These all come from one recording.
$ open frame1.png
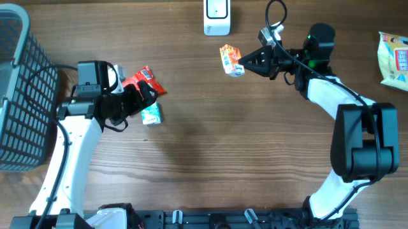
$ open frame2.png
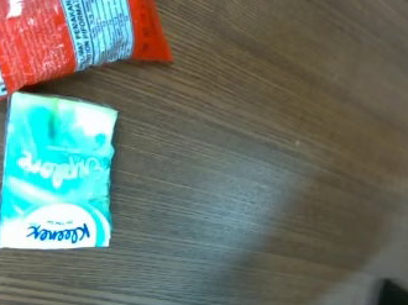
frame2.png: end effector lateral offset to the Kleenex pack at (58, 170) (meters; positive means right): -0.057
